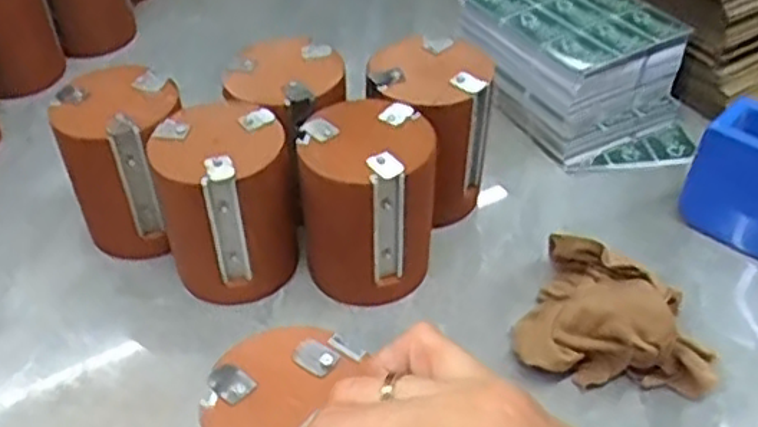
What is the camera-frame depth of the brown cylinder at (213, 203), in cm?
49.3
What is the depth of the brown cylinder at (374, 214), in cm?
48.7
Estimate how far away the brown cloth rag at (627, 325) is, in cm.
45.6
